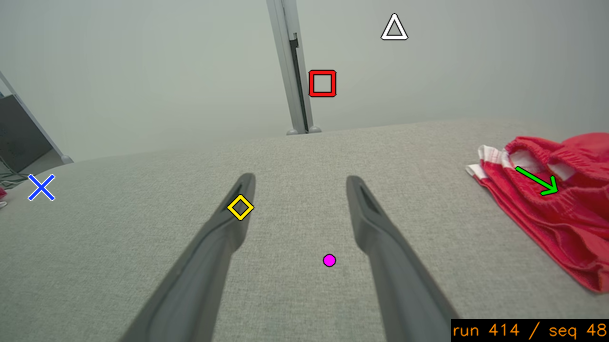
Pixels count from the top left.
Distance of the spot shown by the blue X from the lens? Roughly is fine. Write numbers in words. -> four hundred twenty-four millimetres
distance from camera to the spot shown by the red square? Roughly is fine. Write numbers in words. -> six hundred twenty-nine millimetres
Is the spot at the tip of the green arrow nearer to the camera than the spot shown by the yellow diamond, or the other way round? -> the spot shown by the yellow diamond
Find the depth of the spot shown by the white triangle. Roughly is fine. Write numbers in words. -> five hundred thirty-two millimetres
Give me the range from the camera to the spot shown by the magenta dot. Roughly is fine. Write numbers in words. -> one hundred ninety millimetres
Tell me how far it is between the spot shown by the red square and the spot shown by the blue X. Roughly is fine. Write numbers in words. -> six hundred fifty-five millimetres
